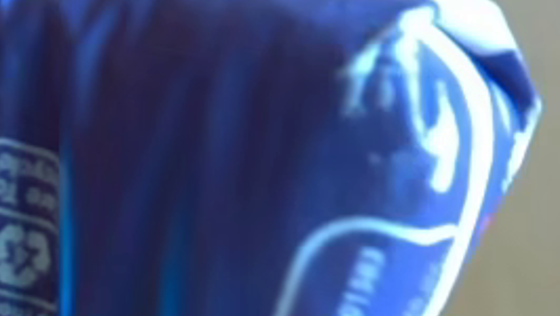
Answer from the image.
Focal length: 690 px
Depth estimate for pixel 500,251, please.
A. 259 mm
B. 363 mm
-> B
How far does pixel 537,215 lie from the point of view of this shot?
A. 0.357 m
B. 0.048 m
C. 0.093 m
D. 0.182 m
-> A
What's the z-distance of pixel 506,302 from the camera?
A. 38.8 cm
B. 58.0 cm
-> A
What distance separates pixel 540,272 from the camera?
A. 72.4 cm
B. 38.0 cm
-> B
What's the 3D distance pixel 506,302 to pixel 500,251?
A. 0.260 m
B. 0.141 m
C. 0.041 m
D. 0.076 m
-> C
